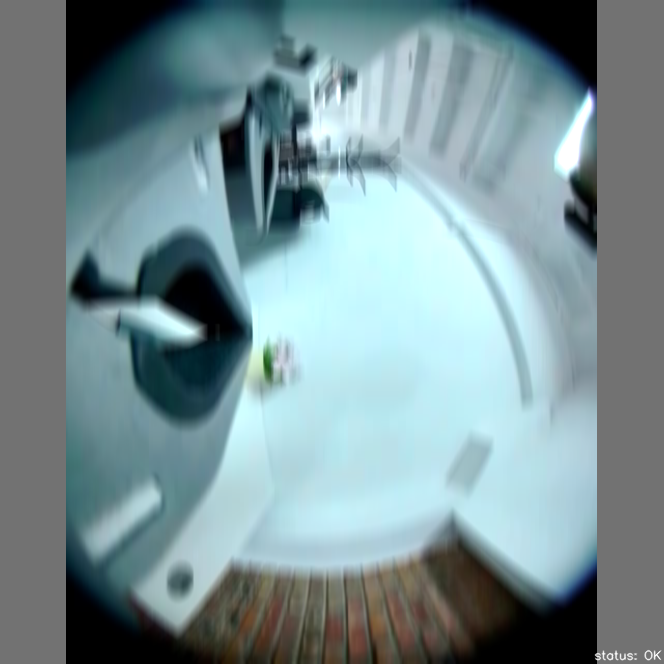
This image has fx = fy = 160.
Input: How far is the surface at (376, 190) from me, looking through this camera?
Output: 109.8cm
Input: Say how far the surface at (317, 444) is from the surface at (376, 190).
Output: 186.0cm
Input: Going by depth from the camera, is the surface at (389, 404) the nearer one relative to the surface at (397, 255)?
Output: yes
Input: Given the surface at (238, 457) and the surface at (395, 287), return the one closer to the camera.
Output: the surface at (238, 457)
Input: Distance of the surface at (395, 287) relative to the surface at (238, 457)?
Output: 94.3cm
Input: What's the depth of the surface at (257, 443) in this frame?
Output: 47.5cm
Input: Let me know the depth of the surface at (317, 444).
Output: 54.3cm
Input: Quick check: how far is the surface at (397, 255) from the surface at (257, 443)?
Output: 114.0cm
